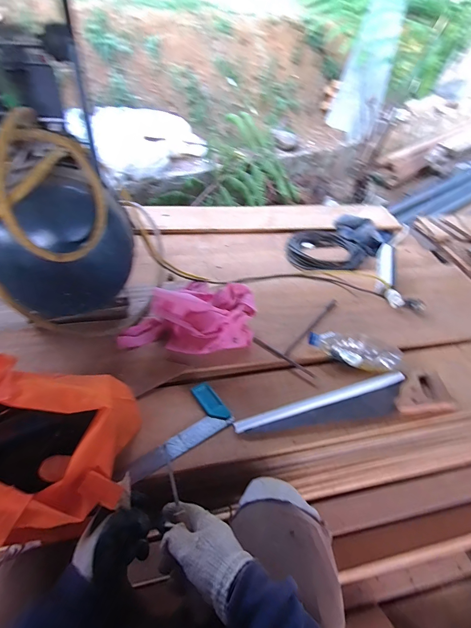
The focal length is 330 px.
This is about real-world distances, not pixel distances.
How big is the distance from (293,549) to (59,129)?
2.795 feet

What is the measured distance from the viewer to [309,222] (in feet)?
4.718

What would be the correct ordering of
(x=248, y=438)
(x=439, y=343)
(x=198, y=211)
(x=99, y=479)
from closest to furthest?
1. (x=99, y=479)
2. (x=248, y=438)
3. (x=439, y=343)
4. (x=198, y=211)

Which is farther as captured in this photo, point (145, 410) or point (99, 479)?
point (145, 410)

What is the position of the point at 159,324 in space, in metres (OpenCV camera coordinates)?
(-0.198, 0.027, 0.865)

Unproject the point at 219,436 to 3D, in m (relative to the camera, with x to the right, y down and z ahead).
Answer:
(-0.033, 0.246, 0.671)

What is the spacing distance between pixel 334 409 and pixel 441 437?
11.64 inches

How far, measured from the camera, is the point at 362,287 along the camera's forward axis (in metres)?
1.077

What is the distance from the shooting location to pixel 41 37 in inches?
26.02

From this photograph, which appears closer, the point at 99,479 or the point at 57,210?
the point at 99,479

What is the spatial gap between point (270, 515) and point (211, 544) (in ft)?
0.432

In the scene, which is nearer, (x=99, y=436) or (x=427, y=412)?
(x=99, y=436)

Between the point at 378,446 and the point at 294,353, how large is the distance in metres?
0.274

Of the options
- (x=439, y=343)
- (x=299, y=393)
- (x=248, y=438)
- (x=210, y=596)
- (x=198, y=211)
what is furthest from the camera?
(x=198, y=211)

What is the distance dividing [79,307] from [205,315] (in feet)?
0.980

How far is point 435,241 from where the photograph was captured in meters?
1.507

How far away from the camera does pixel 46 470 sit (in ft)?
1.546

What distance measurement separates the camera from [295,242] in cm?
131.3

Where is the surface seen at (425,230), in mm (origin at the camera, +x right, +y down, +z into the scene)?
(884, -386, 1553)

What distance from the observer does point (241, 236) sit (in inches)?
54.95

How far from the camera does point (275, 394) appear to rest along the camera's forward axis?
750 mm

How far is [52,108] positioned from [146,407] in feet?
2.006

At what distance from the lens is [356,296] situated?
3.370ft
